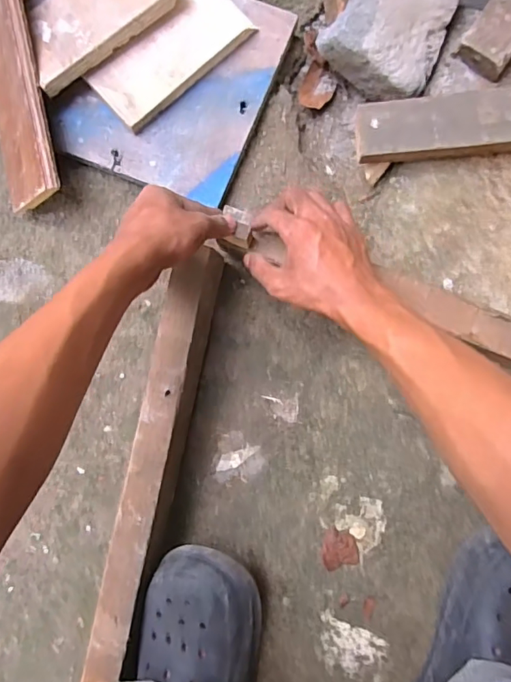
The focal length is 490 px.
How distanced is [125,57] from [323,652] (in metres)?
0.682

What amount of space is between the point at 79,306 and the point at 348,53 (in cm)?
41.8

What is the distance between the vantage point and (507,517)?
0.270 metres

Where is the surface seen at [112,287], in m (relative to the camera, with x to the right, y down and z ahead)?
(-0.099, -0.037, 0.331)

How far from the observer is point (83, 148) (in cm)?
54.9

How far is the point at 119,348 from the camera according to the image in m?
0.562

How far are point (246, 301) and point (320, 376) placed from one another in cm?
11.8

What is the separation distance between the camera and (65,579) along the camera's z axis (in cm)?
55.7

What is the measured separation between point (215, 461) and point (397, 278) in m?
0.278

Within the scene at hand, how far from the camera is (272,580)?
1.780 feet

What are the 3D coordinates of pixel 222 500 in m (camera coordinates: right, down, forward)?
(-0.039, 0.177, 0.555)

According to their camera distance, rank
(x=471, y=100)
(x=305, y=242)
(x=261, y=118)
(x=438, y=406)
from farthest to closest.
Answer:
(x=261, y=118)
(x=471, y=100)
(x=305, y=242)
(x=438, y=406)

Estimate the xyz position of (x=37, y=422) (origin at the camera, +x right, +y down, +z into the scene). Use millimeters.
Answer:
(-120, 44, 265)

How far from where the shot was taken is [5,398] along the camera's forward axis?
253mm

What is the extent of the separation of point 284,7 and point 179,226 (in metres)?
0.385

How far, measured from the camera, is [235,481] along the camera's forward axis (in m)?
0.556

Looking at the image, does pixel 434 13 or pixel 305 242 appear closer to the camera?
pixel 305 242

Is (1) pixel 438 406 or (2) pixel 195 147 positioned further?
(2) pixel 195 147

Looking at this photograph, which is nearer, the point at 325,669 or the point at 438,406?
the point at 438,406

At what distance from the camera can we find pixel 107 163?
548mm

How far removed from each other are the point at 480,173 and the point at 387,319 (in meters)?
0.292

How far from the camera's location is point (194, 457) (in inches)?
21.84

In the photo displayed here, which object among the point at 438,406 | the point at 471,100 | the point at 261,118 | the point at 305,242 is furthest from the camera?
the point at 261,118
